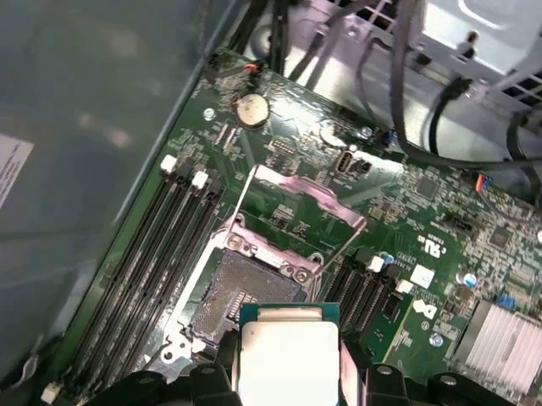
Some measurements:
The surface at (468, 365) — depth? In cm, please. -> 20.8 centimetres, roughly.
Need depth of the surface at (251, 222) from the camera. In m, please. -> Somewhere near 0.214 metres.
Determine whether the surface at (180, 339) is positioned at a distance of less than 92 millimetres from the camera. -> nope
